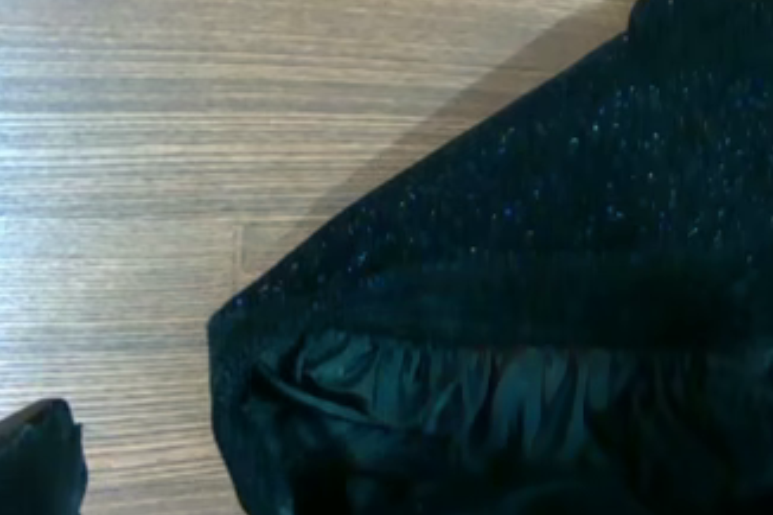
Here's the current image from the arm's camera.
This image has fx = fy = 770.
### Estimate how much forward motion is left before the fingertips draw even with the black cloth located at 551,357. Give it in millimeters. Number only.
179

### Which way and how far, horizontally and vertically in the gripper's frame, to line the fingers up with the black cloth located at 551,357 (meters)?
right by 0.037 and down by 0.138

